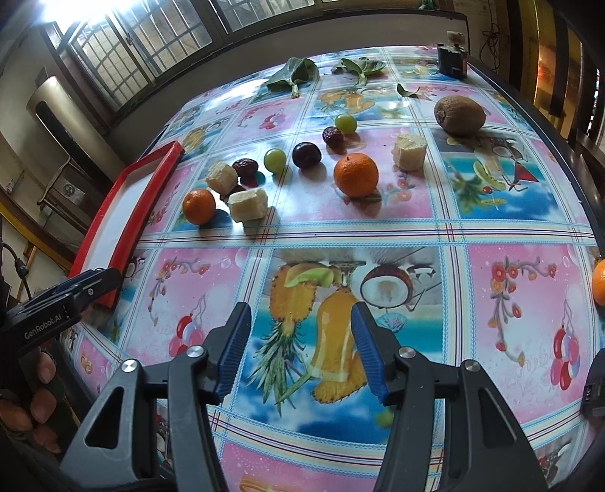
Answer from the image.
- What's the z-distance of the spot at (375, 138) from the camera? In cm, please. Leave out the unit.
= 21.4
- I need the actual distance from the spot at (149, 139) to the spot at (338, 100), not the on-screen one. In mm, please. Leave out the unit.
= 1831
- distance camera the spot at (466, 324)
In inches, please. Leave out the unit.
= 4.2
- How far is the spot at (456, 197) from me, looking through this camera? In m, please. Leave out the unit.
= 0.151
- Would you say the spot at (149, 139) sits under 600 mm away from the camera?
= No
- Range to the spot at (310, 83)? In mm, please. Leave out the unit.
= 358
